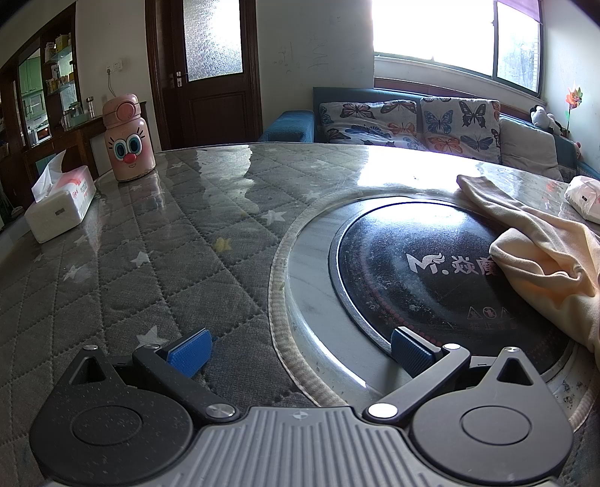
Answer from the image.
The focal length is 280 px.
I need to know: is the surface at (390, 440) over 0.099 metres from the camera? no
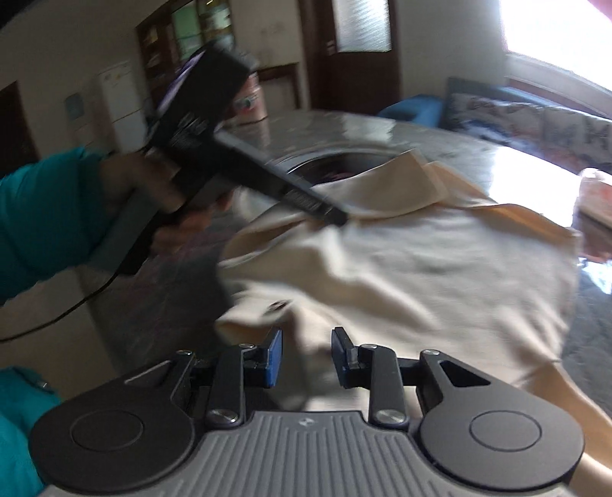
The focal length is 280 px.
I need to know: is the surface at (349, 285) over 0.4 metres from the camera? no
